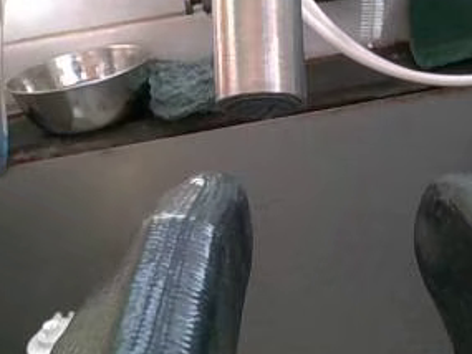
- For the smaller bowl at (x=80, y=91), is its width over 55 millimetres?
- Yep.
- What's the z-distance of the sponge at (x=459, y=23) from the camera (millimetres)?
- Roughly 423 millimetres.
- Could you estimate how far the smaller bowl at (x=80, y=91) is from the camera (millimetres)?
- Roughly 379 millimetres.
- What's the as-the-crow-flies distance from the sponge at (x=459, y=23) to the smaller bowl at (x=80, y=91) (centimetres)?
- Roughly 23.9 centimetres.
